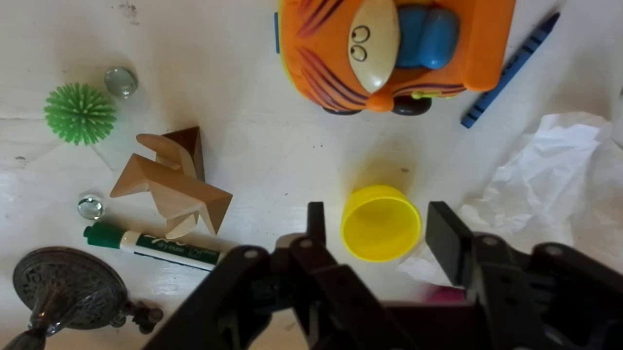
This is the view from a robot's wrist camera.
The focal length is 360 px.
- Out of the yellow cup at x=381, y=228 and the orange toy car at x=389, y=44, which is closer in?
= orange toy car
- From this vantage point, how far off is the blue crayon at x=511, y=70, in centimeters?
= 23.8
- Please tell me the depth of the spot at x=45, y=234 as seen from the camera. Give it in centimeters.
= 29.4
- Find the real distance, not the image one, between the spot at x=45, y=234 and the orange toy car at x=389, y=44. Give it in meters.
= 0.306
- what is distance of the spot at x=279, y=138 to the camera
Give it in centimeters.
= 26.2
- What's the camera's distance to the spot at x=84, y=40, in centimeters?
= 22.6
